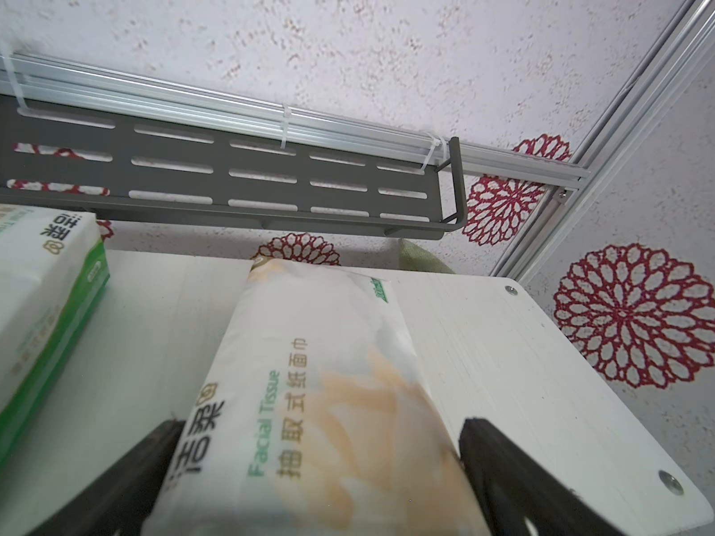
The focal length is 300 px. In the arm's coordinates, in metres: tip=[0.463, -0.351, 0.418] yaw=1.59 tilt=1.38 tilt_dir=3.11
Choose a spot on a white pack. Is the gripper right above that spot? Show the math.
White pack: pixel (277, 456)
Going straight down, the gripper lands at: (299, 496)
Error right in the picture ≈ -0.018 m
Error up in the picture ≈ -0.017 m, ignoring height (the point only appears above the landing spot because of the viewpoint)
Picture right, in the arm's axes = (cos(yaw), sin(yaw)) = (cos(1.59), sin(1.59)) = (-0.019, 1.000)
Picture up, in the arm's axes = (-sin(yaw), cos(yaw)) = (-1.000, -0.019)
Move = error right × picture right + error up × picture up = -0.018 × (-0.019, 1.000) + (-0.017) × (-1.000, -0.019) = (0.017, -0.018) m
New position = tip + move = (0.463, -0.351) + (0.017, -0.018) = (0.480, -0.369) m
Distance to move = √(0.017² + (-0.018)²) = 0.025 m
Lined up (within 0.02 m)? 0.025 ≥ 0.02, so no
